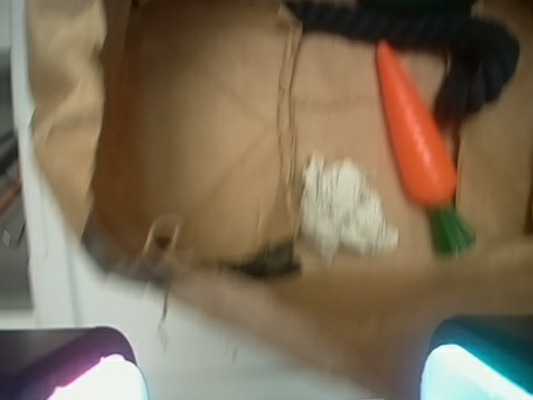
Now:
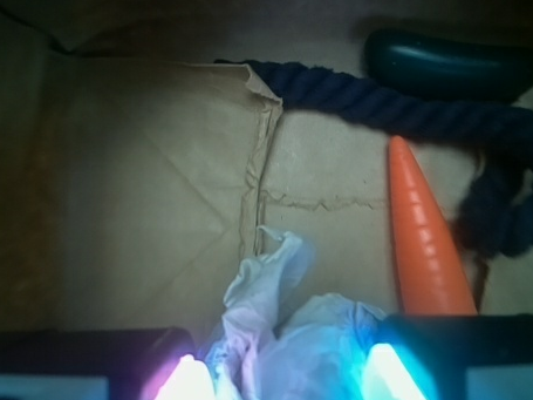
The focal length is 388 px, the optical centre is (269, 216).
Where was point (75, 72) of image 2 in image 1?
[138, 21]
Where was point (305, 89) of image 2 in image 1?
[316, 18]
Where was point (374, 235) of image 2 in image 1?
[375, 120]
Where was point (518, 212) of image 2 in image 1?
[470, 82]
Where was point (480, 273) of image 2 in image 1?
[456, 144]
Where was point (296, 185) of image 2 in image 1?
[316, 90]
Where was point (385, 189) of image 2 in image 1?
[380, 86]
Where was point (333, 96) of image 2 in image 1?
[337, 20]
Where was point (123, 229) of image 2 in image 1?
[190, 136]
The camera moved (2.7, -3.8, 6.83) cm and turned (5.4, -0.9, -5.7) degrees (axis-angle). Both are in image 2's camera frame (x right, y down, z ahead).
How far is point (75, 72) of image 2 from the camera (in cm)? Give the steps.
Same point in image 1: (138, 21)
Lens distortion: too large to triangulate
Estimated depth: about 18.2 cm
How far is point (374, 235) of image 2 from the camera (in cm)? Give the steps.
Same point in image 1: (375, 120)
Lens distortion: small
With the camera's turn undone = (375, 120) rotated by (-5.4, 0.9, 5.7) degrees = (387, 169)
Disparity in y = 169 - 235 = -66 px
Pixels from centre = 169 - 216 = -47 px
Depth = (focal length * move down - pixels from centre * move ahead) / disparity = (388 * (-3.8) - (-47) * 6.83) / (-66) = (-1474.4 - (-321.01)) / (-66) = -1153.39 / (-66) = 17.5 cm
